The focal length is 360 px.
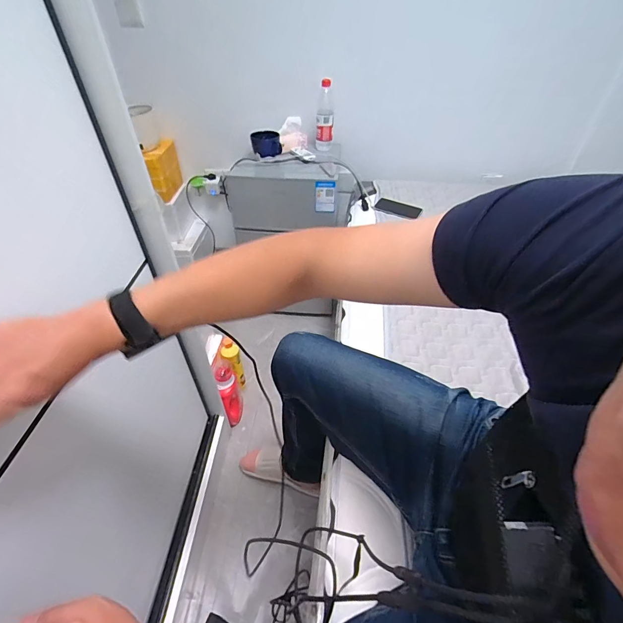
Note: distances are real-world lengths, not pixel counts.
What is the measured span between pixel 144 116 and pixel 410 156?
111.9cm

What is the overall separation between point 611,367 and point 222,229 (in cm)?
180.9

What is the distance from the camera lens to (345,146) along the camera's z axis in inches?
57.97

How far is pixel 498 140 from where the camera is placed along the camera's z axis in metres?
1.291

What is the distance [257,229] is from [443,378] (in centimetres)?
89.1

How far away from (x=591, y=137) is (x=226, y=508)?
5.614ft

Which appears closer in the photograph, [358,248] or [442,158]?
[358,248]

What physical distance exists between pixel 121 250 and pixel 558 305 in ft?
2.295

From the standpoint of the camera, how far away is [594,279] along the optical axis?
0.707 ft

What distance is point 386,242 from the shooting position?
0.354 metres

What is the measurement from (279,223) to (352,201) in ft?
1.053

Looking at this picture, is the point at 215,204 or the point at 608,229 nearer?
the point at 608,229

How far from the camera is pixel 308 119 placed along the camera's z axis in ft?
4.997

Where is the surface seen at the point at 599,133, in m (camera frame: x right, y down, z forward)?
(0.992, -0.612, 1.235)

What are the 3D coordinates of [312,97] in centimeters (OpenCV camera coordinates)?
(0.4, -82.9, 139.2)

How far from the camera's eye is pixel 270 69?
4.285ft

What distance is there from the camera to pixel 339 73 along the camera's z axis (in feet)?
4.012

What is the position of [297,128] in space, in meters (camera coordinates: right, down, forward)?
(-0.056, -0.716, 1.403)

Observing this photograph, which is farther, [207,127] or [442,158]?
[207,127]

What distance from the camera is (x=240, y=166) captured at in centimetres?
130.2

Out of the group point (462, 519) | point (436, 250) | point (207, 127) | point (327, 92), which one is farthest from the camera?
point (207, 127)

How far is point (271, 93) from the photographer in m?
1.427

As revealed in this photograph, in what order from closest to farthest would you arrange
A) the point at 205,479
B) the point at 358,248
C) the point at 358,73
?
the point at 358,248, the point at 205,479, the point at 358,73
